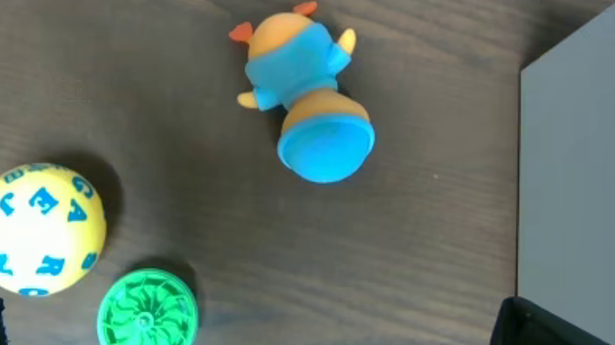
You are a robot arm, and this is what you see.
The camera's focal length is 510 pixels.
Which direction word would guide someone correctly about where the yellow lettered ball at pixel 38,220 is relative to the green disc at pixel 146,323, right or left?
Left.

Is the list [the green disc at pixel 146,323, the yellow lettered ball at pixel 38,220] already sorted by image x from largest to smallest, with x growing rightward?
Yes.

